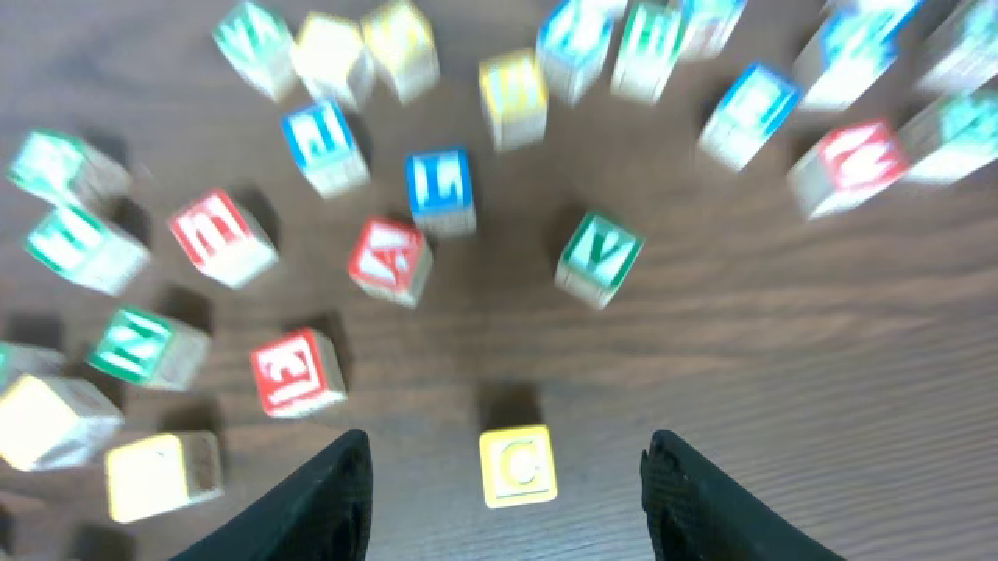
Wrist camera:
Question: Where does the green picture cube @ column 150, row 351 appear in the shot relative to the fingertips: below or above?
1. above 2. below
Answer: 1. above

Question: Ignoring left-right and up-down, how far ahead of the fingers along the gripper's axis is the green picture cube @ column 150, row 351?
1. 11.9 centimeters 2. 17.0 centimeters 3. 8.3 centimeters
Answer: 1. 11.9 centimeters

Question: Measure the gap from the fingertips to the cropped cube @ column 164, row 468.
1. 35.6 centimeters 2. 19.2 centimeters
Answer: 2. 19.2 centimeters

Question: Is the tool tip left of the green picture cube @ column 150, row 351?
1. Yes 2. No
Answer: 2. No

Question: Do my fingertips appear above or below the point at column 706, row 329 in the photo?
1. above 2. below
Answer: 2. below

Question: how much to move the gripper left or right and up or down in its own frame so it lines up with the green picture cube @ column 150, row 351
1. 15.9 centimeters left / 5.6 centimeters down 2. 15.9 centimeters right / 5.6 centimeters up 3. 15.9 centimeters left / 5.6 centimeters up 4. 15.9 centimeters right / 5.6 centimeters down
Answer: 1. 15.9 centimeters left / 5.6 centimeters down

